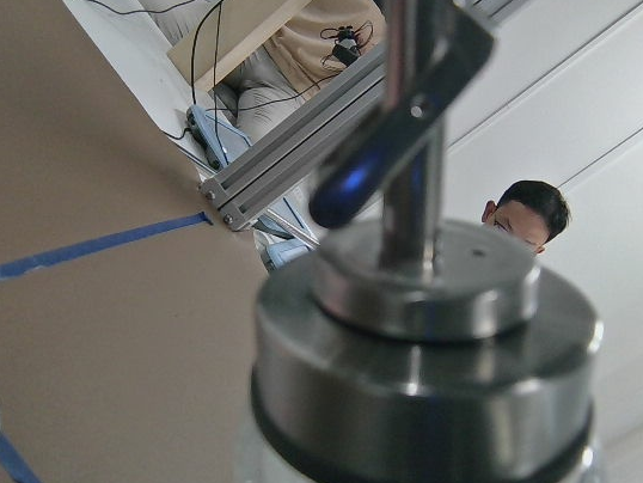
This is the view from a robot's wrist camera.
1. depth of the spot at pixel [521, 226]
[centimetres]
About 142.2 centimetres
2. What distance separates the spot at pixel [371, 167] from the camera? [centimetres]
About 16.5 centimetres
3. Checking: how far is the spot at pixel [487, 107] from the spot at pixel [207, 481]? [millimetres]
About 2261 millimetres
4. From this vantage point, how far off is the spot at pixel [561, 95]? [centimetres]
About 228.8 centimetres
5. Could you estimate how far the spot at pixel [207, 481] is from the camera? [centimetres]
About 34.5 centimetres
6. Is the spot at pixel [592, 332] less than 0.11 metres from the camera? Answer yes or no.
No
